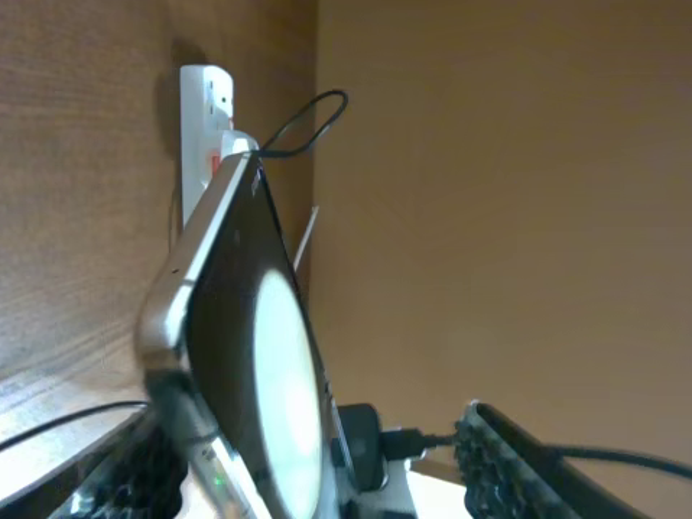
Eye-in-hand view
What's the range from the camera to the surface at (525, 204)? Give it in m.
The depth is 0.726 m.
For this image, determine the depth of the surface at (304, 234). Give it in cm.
Close to 79.0 cm.
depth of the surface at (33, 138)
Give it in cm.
Somewhere near 27.4 cm.
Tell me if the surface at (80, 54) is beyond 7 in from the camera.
Yes
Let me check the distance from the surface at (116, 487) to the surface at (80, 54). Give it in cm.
32.3 cm or so.
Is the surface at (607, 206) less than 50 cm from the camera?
No
